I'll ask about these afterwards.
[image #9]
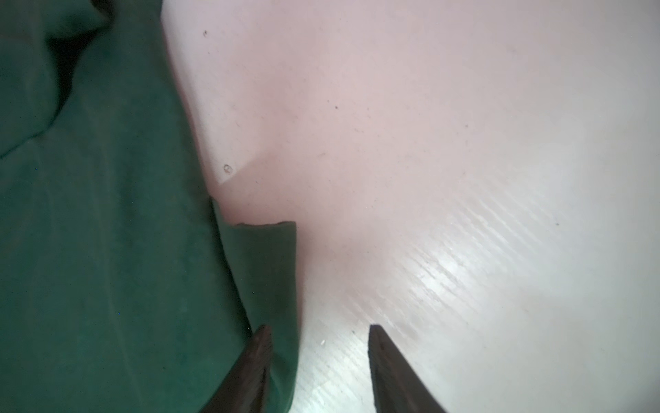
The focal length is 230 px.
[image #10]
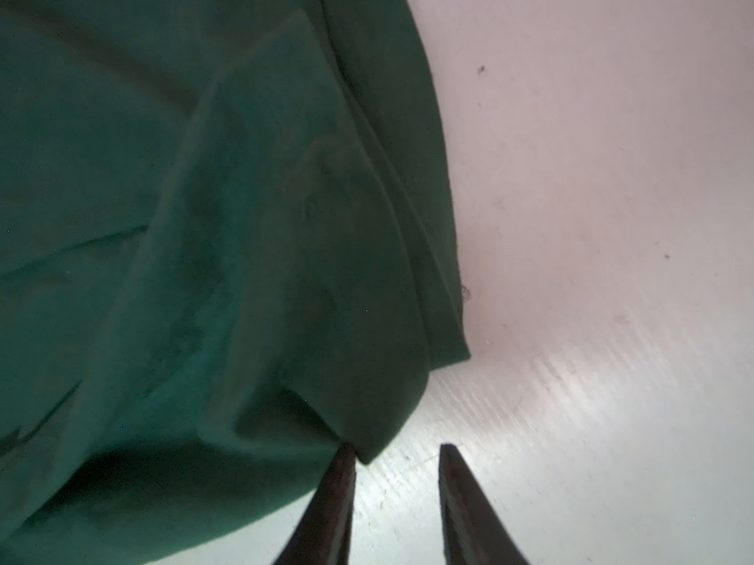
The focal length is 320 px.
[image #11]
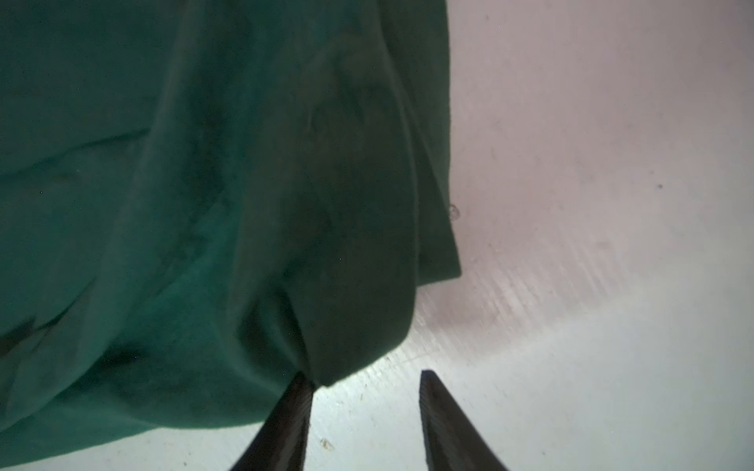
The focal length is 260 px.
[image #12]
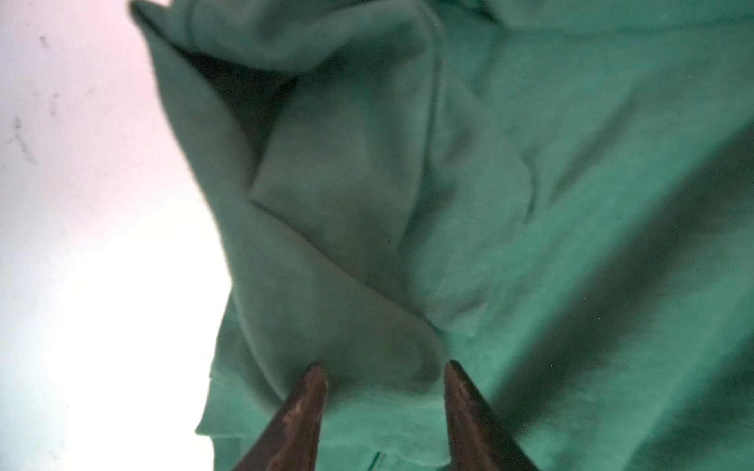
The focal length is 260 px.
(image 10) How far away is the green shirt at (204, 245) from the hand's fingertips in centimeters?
9 cm

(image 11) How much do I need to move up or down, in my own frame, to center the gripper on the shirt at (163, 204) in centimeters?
Up by 5 cm

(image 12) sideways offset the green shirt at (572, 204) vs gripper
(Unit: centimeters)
Right by 8 cm

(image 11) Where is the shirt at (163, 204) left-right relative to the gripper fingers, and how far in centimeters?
Left by 7 cm

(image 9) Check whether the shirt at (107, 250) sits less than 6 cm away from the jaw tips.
No

